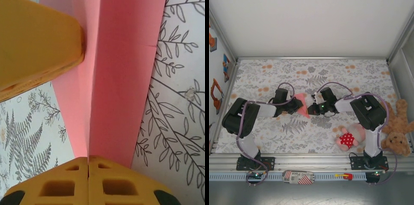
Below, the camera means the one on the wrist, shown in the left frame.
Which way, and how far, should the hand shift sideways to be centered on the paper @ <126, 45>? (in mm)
right 14
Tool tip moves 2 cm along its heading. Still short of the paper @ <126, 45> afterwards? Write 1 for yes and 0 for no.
0
